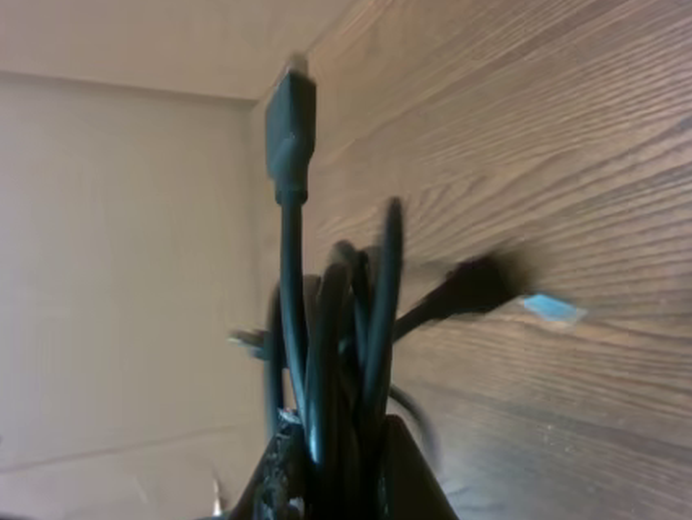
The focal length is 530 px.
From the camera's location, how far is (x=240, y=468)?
1.029 metres

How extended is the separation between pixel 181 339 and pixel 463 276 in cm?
65.6

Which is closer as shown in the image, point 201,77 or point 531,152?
point 531,152

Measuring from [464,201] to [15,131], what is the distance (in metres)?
0.763

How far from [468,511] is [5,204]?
815mm

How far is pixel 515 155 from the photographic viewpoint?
16.34 inches

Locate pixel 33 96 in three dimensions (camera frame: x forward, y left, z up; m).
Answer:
(0.870, 0.512, 0.267)

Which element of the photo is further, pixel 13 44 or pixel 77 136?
pixel 77 136

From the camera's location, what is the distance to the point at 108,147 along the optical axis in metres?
0.928

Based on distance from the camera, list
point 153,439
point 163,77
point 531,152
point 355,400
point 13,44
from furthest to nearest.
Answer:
point 153,439, point 163,77, point 13,44, point 531,152, point 355,400

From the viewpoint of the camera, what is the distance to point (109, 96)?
36.62 inches

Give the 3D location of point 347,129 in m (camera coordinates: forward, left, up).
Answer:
(0.669, -0.003, 0.166)

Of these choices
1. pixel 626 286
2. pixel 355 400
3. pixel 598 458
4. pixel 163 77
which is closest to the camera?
pixel 355 400

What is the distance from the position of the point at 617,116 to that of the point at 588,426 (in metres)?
0.213

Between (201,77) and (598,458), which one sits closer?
(598,458)

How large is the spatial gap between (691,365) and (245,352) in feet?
2.758

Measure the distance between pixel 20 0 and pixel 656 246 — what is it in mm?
710

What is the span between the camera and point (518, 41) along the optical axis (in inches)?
15.95

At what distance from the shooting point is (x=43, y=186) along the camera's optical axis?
87.8cm

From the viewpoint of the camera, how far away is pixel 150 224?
961 mm

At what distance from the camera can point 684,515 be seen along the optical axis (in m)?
0.310

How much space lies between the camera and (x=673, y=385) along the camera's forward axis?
0.311 metres

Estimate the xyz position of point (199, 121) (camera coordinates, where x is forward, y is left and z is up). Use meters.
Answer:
(1.013, 0.279, 0.265)
